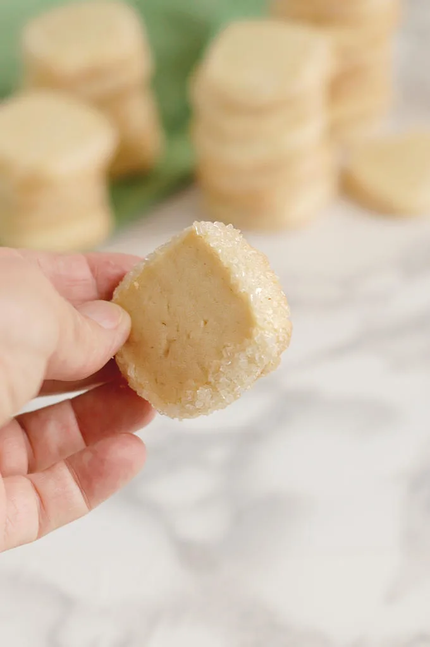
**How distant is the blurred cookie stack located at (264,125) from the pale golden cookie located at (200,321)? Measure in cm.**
13.3

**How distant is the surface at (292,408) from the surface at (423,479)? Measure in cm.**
4.4

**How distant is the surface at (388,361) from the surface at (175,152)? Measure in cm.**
14.1

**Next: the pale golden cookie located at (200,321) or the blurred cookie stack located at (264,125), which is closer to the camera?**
pale golden cookie

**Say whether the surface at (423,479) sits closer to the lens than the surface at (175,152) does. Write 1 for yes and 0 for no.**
1

